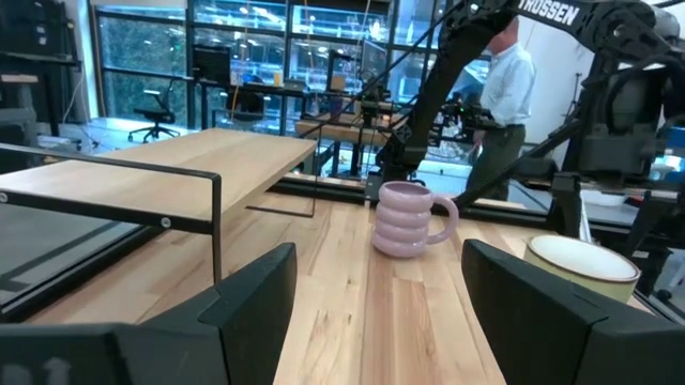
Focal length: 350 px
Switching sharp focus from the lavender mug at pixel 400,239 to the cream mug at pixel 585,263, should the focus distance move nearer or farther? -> nearer
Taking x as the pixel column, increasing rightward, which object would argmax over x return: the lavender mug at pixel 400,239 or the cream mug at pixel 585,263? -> the cream mug
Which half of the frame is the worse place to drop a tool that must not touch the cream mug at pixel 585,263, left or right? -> right
